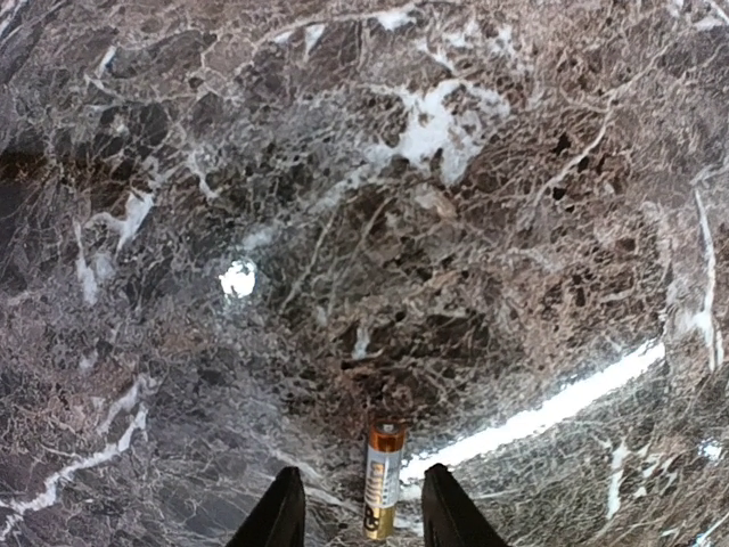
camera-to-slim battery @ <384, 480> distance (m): 0.10
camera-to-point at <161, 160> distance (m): 0.10
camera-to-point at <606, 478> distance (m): 0.11
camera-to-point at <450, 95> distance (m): 0.10
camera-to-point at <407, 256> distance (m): 0.10
